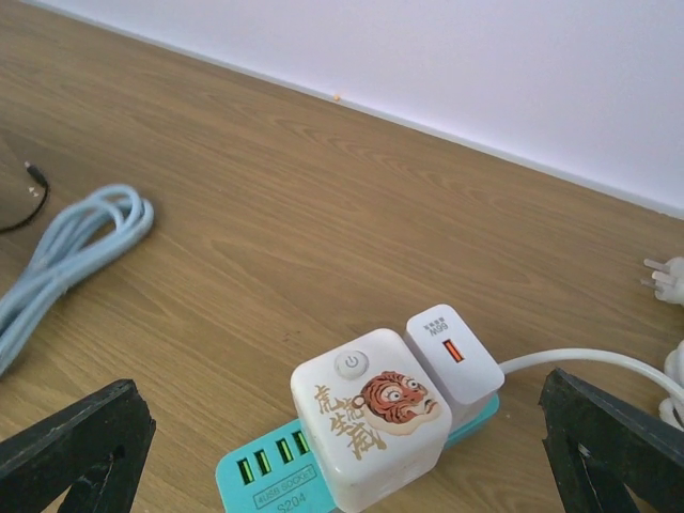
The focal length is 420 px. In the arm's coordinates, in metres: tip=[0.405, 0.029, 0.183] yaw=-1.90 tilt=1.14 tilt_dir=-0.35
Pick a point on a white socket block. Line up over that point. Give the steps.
White socket block: at (374, 412)
Where the gripper would land: (338, 478)
Offset right in the picture ≈ 0.015 m
Offset up in the picture ≈ 0.024 m
Picture right, in the arm's axes = (cos(yaw), sin(yaw)) = (cos(-1.90), sin(-1.90)) = (-0.323, -0.946)
Picture up, in the arm's axes = (-sin(yaw), cos(yaw)) = (0.946, -0.323)
Move = offset right * picture right + offset up * picture up = 0.015 * (-0.323, -0.946) + 0.024 * (0.946, -0.323) = (0.018, -0.022) m
Goal = tip + move = (0.405, 0.029) + (0.018, -0.022) = (0.423, 0.007) m
Distance to move = sqrt(0.018^2 + (-0.022)^2) = 0.028 m
Lined up already (within 0.02 m)? 0.028 >= 0.02, so no
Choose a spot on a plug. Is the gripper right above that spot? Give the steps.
Plug: at (666, 280)
Where the gripper would land: (338, 478)
Offset right in the picture ≈ 0.241 m
Offset up in the picture ≈ 0.142 m
Picture right, in the arm's axes = (cos(yaw), sin(yaw)) = (cos(-1.90), sin(-1.90)) = (-0.323, -0.946)
Picture up, in the arm's axes = (-sin(yaw), cos(yaw)) = (0.946, -0.323)
Move = offset right * picture right + offset up * picture up = 0.241 * (-0.323, -0.946) + 0.142 * (0.946, -0.323) = (0.056, -0.274) m
Goal = tip + move = (0.405, 0.029) + (0.056, -0.274) = (0.461, -0.245) m
Distance to move = sqrt(0.056^2 + (-0.274)^2) = 0.280 m
Lined up (within 0.02 m)? 0.280 >= 0.02, so no
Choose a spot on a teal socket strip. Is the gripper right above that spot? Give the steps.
Teal socket strip: at (271, 475)
Where the gripper would land: (338, 478)
Offset right in the picture ≈ -0.033 m
Offset up in the picture ≈ 0.013 m
Picture right, in the arm's axes = (cos(yaw), sin(yaw)) = (cos(-1.90), sin(-1.90)) = (-0.323, -0.946)
Picture up, in the arm's axes = (-sin(yaw), cos(yaw)) = (0.946, -0.323)
Move = offset right * picture right + offset up * picture up = -0.033 * (-0.323, -0.946) + 0.013 * (0.946, -0.323) = (0.023, 0.027) m
Goal = tip + move = (0.405, 0.029) + (0.023, 0.027) = (0.428, 0.056) m
Distance to move = sqrt(0.023^2 + 0.027^2) = 0.035 m
Lined up (within 0.02 m)? 0.035 >= 0.02, so no
